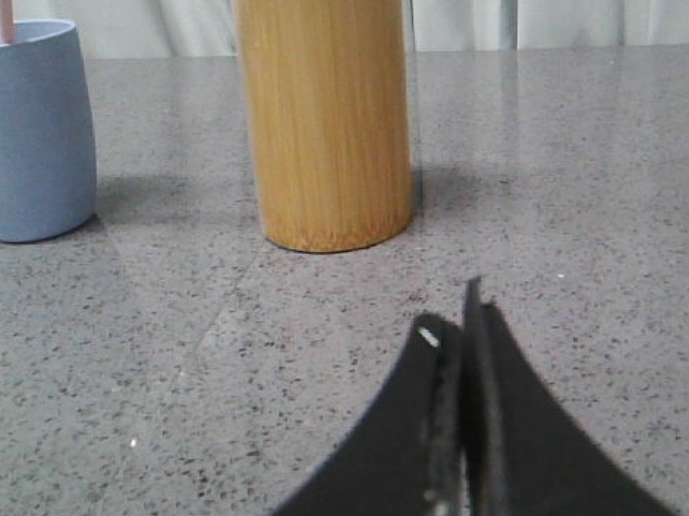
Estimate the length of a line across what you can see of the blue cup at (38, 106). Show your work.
Real size ≈ 11.9 cm
Edges: (38, 21), (38, 239)
Size in the image = 239 − 21 = 218 px
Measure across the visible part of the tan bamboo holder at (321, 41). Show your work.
Real size ≈ 7.6 cm
Edges: (248, 115), (405, 100)
Size in the image = √((405 − 248)² + (115 − 100)²) = 158 px
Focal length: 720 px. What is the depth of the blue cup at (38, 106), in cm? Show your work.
Depth = focal length × real size / size in the image = 720 × 11.9 / 218 = 39.3 cm
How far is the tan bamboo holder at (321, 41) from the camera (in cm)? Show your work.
Depth = focal length × real size / size in the image = 720 × 7.6 / 158 = 34.6 cm
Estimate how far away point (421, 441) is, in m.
0.077
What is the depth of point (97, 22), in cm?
78.5
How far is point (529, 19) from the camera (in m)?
0.748
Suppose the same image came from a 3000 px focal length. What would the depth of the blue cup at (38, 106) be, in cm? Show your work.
Depth = focal length × real size / size in the image = 3000 × 11.9 / 218 = 163.8 cm
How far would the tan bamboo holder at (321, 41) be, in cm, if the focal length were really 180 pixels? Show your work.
Depth = focal length × real size / size in the image = 180 × 7.6 / 158 = 8.7 cm
